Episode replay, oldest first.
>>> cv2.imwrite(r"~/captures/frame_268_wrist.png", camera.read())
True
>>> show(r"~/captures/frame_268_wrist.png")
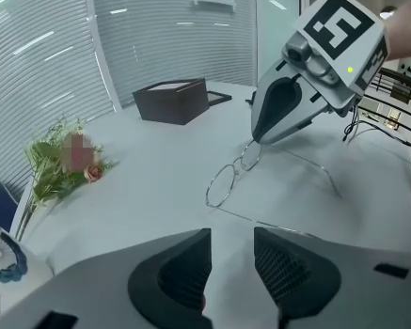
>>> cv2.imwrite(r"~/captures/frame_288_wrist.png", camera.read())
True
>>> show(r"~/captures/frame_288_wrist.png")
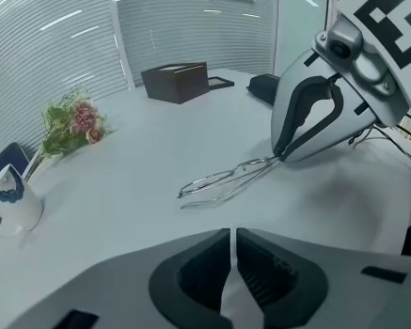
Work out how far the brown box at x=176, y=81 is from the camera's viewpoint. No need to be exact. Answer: Roughly 0.35 meters.
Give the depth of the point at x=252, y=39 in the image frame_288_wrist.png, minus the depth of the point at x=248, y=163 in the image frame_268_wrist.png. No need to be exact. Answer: 0.55 meters.
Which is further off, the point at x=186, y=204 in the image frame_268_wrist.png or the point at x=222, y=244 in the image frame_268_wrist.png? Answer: The point at x=186, y=204 in the image frame_268_wrist.png.
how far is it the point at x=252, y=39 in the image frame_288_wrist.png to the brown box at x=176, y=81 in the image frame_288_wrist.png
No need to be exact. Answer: Roughly 0.89 meters.
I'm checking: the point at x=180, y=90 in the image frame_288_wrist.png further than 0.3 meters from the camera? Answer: Yes.
